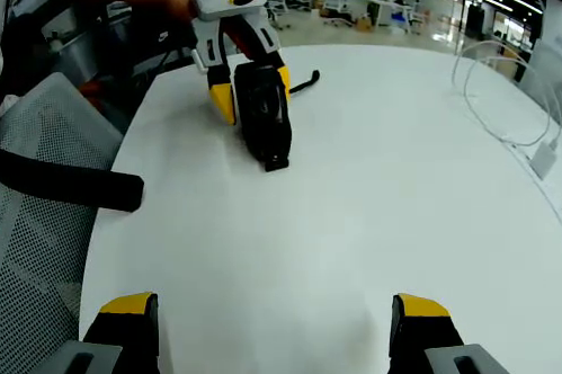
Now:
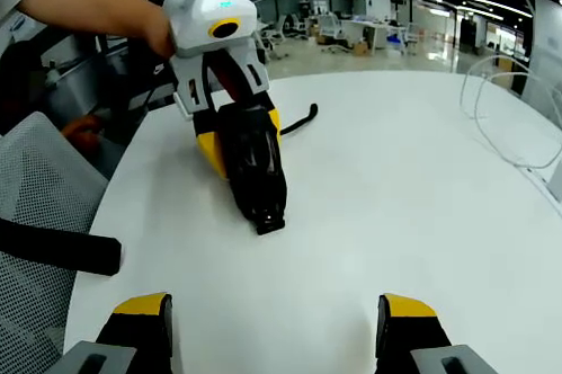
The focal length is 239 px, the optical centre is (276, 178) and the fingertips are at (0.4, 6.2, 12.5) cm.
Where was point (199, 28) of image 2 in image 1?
out of view
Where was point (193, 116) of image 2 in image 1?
[207, 70]
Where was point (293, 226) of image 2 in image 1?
[296, 167]
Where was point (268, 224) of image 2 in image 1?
[275, 162]
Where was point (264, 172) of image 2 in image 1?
[273, 119]
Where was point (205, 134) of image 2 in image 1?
[220, 85]
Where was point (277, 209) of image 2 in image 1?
[282, 152]
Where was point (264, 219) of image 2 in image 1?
[271, 158]
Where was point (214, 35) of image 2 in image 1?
[234, 3]
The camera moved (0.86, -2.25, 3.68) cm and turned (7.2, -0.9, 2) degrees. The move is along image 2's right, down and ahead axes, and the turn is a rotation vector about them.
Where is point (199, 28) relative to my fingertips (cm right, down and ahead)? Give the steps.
Same point in image 1: out of view, so can't triangulate
Depth ≈ 15.2 cm
Right of the camera ≈ -6.0 cm
Down from the camera ≈ -11.6 cm
Offset = (right, down, depth) - fingertips = (-6.0, -11.6, 15.2) - (0.4, 6.2, 12.5) = (-6.4, -17.8, 2.7) cm
Between the fingers? no
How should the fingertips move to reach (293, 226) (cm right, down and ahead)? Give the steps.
Same point in image 1: (296, 167)
Lens distortion: small
With the camera's turn undone = (296, 167) rotated by (-7.2, 0.9, -2) degrees = (300, 196)
Parallax in y = 196 - 226 = -30 px
Pixels from centre = 196 - 178 = 18 px
Depth = (focal length × move down - pixels from centre × move ahead) / parallax = (239 × (-2.25) - 18 × 3.68) / (-30) = (-537.75 - 66.24) / (-30) = -603.99 / (-30) = 20.1 cm
Right of the camera ≈ 1.4 cm
Down from the camera ≈ 4.2 cm
Offset = (right, down, depth) - fingertips = (1.4, 4.2, 20.1) - (0.4, 6.2, 12.5) = (1.0, -2.0, 7.6) cm
Between the fingers? no
